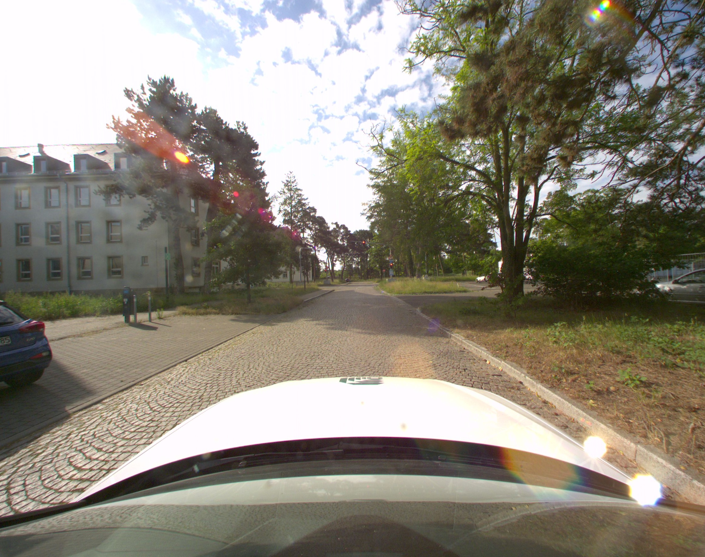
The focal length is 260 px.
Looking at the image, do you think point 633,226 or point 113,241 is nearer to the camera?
point 633,226

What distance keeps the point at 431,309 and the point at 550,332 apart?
5431 mm

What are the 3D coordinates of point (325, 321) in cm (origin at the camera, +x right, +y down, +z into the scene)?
(-115, 156, 942)

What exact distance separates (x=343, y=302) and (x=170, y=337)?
963cm

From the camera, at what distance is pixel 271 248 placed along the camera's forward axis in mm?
15087

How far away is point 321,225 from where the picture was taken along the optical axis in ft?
193

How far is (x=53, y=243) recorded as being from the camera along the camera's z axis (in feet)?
84.8

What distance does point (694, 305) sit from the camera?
7963 mm

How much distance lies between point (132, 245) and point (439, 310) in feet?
97.8

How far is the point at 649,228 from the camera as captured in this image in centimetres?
713

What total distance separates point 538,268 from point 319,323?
737 centimetres

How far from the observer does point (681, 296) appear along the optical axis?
884cm

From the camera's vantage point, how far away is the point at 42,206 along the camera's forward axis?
25.7 meters

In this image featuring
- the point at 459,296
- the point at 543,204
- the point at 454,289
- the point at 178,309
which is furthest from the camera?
the point at 454,289

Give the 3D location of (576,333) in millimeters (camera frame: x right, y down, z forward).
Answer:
(3965, 1006, 4768)

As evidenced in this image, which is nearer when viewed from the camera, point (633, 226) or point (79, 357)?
point (79, 357)

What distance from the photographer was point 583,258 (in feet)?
26.6

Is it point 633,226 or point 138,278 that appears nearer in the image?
point 633,226

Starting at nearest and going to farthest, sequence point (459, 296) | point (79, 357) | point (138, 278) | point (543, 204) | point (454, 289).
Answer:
point (79, 357)
point (543, 204)
point (459, 296)
point (454, 289)
point (138, 278)

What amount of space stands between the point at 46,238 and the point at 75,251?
3.08m

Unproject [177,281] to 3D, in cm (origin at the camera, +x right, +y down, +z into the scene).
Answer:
(-1557, 36, 2282)

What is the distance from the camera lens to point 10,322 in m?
3.81

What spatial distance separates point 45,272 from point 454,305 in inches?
1476
